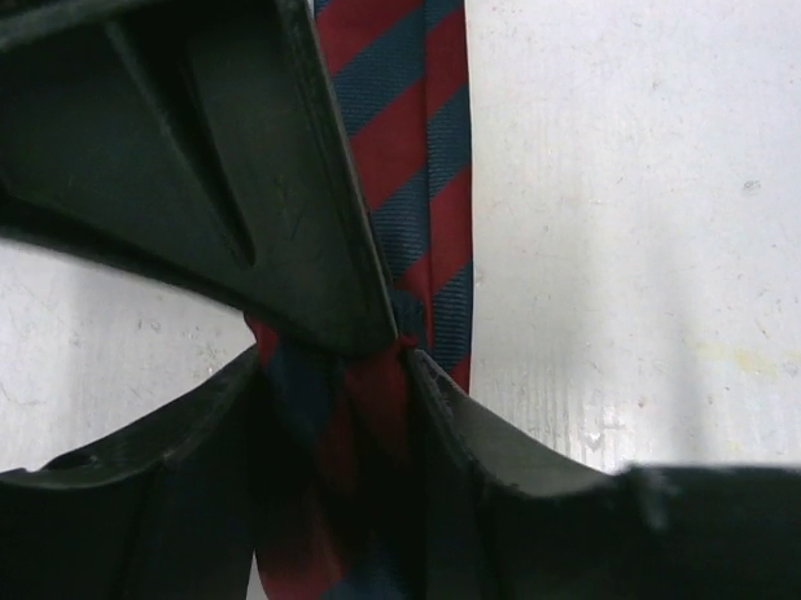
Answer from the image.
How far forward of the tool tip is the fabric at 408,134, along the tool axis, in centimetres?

roughly 6.6 centimetres

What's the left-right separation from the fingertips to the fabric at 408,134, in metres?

0.020 metres to the right

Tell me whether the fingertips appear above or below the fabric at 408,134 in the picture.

below

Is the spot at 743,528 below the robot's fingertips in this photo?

yes

